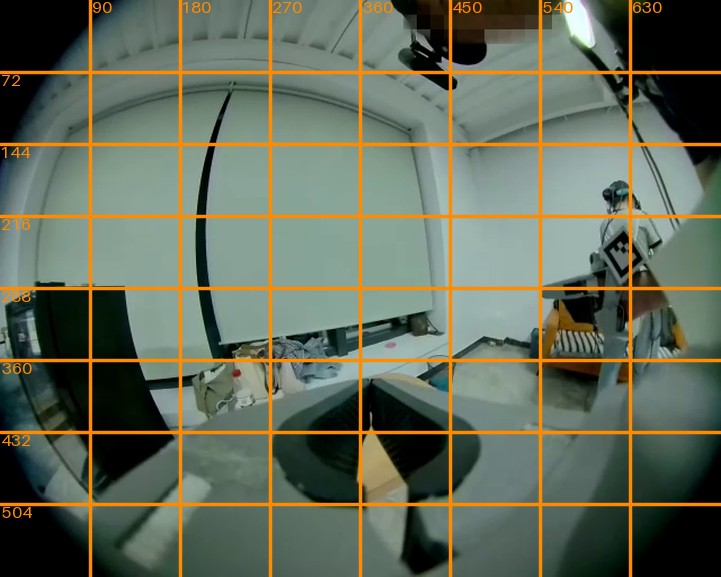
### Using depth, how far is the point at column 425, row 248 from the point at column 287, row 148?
1.36 m

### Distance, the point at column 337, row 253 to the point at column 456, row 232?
1.16 m

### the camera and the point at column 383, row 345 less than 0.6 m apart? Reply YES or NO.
NO

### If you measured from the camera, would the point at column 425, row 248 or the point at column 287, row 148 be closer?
the point at column 287, row 148

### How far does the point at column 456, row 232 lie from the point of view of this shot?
1.45 m

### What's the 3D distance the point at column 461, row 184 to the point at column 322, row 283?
1.79 m

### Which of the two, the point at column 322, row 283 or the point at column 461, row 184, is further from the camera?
the point at column 461, row 184

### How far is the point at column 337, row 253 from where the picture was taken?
1.13 m

